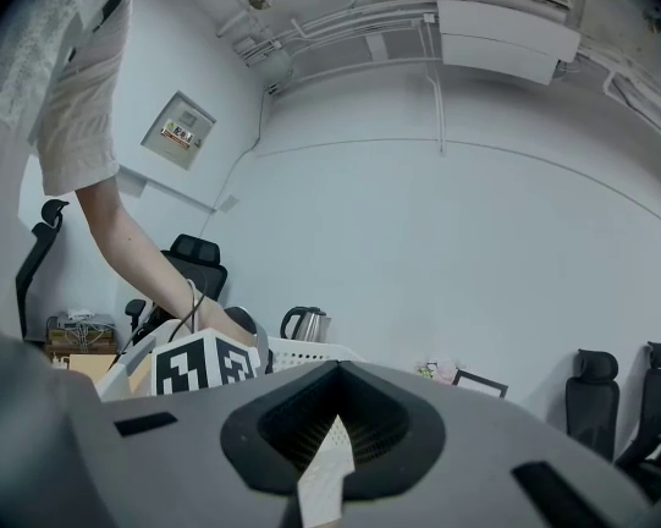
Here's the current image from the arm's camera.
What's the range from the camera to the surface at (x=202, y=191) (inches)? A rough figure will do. 53 inches.
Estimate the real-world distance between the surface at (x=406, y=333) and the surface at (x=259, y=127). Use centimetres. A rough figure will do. 225 centimetres.
